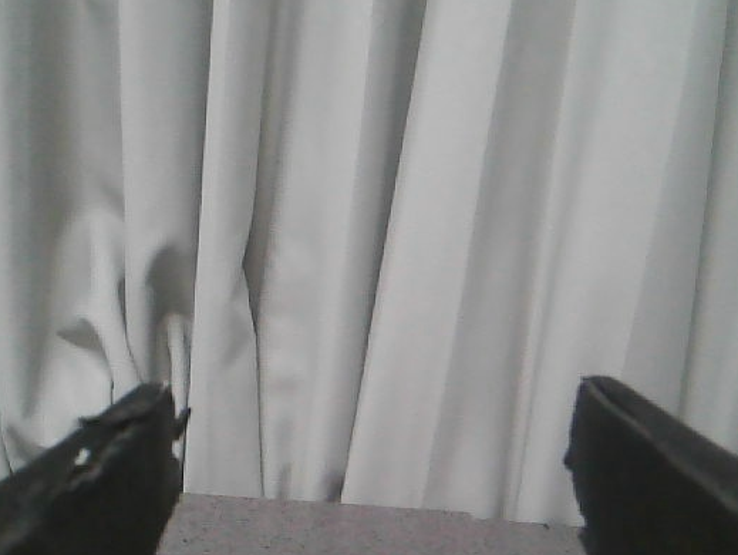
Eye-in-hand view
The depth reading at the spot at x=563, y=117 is 65.1cm.
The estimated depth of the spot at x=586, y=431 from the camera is 10.3cm.
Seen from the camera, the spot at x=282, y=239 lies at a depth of 67.4cm.
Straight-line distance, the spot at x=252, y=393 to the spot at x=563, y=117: 39.5cm.
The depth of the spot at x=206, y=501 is 67.7cm.
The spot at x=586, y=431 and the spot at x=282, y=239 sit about 58.5cm from each other.
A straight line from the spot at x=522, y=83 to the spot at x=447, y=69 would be 7.1cm long.
